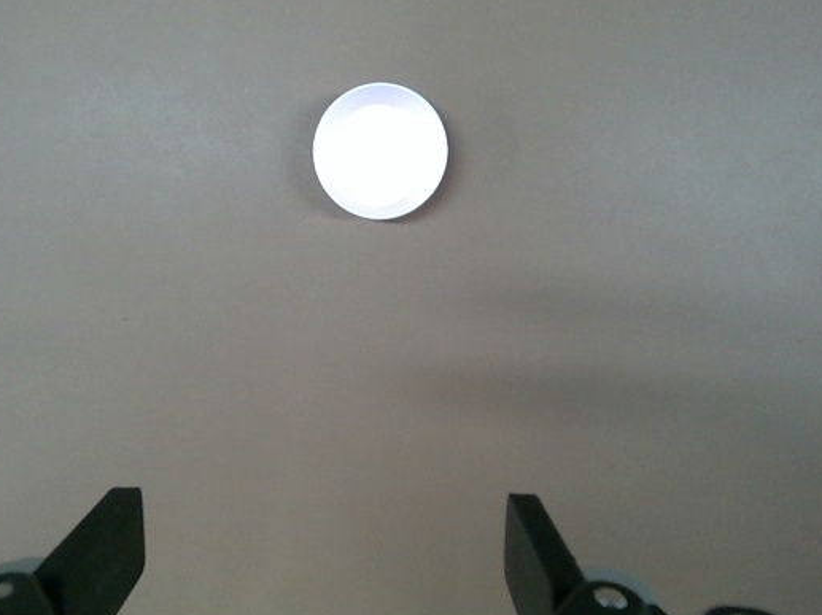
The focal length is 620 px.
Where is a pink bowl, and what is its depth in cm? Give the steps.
Position in the image: (382, 148)
Edge pixels: (331, 199), (428, 103)
Apparent span = √((428 - 331)² + (199 - 103)²) = 136 px
Physical span ≈ 12.5 cm
Depth = focal length · physical span / apparent span = 620 · 12.5 / 136 = 57.0 cm
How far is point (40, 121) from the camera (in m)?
0.600
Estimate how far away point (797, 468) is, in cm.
62.3
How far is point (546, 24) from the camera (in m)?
0.575
